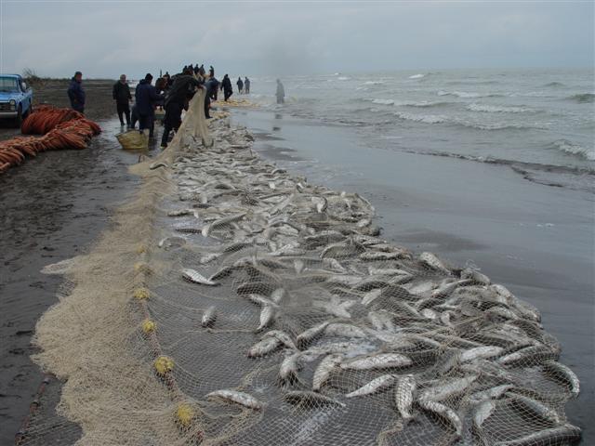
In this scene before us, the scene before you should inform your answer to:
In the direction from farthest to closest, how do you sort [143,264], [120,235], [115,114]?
[115,114], [120,235], [143,264]

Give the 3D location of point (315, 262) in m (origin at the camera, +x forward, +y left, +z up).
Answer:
(7.14, -0.25, -0.55)

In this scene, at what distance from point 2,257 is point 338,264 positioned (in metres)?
4.56

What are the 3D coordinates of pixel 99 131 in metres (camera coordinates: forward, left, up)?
(20.59, 7.95, 3.68)

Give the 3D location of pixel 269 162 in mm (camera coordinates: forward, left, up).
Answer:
(15523, 860, 1846)

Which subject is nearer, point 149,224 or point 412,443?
point 412,443

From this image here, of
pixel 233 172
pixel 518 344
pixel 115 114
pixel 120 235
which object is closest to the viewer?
pixel 518 344

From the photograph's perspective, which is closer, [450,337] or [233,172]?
[450,337]

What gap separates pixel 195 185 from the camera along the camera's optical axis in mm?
11578

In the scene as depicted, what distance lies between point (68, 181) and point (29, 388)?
8.66 m

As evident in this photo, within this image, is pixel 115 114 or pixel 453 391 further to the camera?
pixel 115 114

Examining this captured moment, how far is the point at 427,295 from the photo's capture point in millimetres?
6258

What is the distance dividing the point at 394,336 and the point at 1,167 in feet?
36.3

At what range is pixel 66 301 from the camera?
559 centimetres

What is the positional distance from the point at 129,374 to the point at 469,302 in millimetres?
3851

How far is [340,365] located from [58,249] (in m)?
4.80

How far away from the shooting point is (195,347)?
16.1 feet

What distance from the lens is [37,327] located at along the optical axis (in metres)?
5.06

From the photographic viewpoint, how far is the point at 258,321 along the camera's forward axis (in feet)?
18.0

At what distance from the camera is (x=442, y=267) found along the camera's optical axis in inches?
277

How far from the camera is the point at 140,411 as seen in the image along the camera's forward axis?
12.5 ft

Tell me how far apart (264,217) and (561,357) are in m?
5.37

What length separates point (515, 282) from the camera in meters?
7.13
